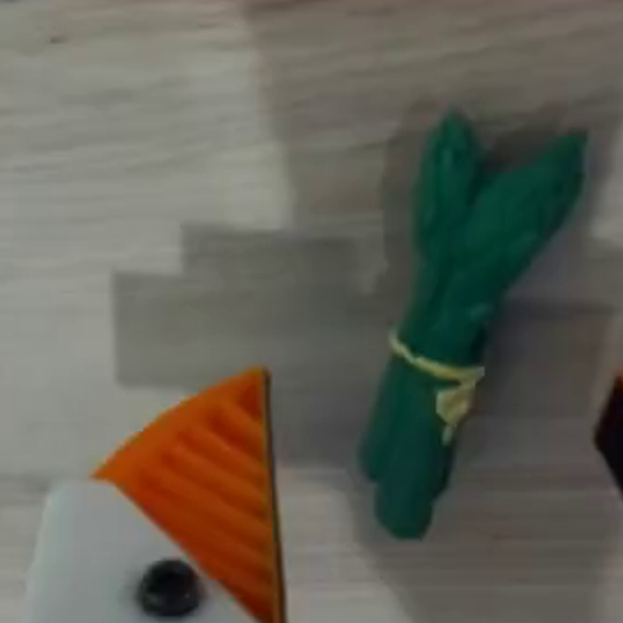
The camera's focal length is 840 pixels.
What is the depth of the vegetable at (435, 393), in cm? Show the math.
True span: about 9.4 cm
Edge pixels: (394, 533), (504, 166)
Apparent span = sqrt((504 - 394)^2 + (533 - 166)^2) = 383 px
Distance from the camera = focal length * true span / apparent span = 840 * 9.4 / 383 = 20.6 cm
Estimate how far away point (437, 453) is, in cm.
20.9
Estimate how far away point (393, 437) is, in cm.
21.1
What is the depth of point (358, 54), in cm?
19.5
